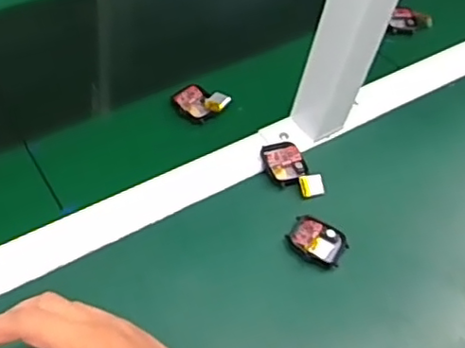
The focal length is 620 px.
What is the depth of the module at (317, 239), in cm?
52.7
